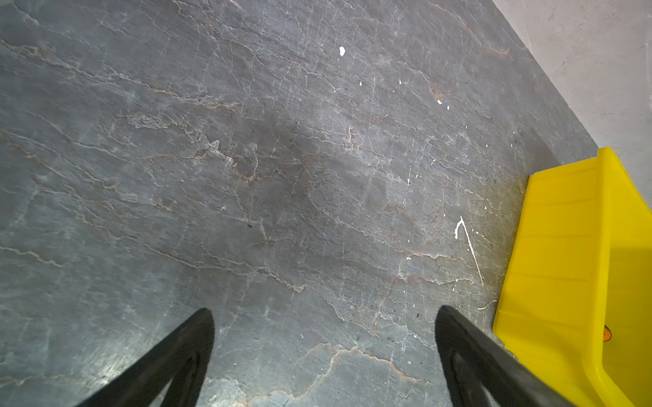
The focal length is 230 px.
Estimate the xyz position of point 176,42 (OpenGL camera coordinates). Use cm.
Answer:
(-10.5, 10.3, -16.1)

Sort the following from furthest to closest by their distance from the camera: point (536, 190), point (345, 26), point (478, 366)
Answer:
1. point (536, 190)
2. point (345, 26)
3. point (478, 366)

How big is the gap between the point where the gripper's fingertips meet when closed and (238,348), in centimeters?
7.8

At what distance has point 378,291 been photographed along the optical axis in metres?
0.186

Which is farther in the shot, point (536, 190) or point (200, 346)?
point (536, 190)

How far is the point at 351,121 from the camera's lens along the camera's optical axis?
0.684 feet

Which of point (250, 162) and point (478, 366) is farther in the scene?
point (250, 162)

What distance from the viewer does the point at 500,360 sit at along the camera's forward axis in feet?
0.212

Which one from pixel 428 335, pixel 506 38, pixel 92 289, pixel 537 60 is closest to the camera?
pixel 92 289

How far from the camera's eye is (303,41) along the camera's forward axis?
0.205 meters

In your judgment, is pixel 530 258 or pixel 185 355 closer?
pixel 185 355

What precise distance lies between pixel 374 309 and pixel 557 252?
0.631 ft

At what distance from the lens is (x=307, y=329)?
6.21 inches

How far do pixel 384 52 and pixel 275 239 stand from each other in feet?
0.710

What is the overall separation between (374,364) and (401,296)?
2.08 inches

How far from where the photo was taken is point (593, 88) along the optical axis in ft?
1.337

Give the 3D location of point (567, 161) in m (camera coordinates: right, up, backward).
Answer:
(0.398, 0.056, -0.373)

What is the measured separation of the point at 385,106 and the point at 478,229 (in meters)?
0.162

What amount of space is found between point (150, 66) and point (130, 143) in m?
0.052

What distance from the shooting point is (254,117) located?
17.3cm

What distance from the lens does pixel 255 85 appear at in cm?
17.8

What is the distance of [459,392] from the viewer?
0.262ft

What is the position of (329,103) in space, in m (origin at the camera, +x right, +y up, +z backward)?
(0.004, 0.079, -0.203)

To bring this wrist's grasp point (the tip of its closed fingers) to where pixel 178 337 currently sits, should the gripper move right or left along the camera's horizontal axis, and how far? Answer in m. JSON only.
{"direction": "left", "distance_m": 0.049}

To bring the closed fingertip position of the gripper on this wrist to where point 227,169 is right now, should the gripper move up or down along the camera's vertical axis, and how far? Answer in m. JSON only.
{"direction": "up", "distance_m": 0.069}

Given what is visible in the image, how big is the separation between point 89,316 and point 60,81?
4.90 inches

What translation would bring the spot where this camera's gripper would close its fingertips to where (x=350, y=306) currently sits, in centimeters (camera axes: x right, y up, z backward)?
(2.0, -2.6, -8.0)
